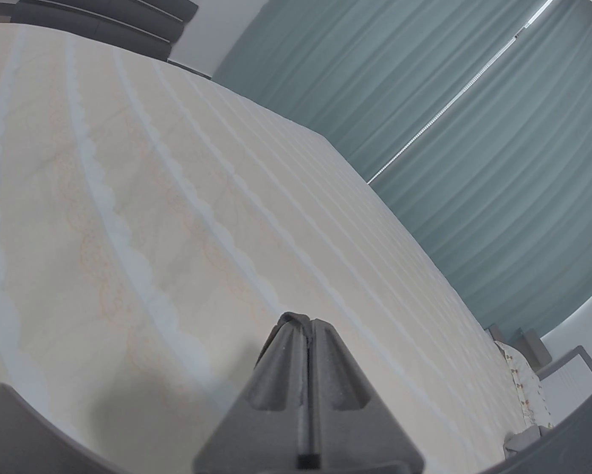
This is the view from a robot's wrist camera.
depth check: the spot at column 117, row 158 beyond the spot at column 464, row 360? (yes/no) No
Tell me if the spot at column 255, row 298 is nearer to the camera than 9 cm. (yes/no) No
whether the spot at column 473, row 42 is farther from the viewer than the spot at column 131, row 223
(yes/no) Yes
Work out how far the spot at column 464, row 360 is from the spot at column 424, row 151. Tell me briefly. It's about 111.5 cm.
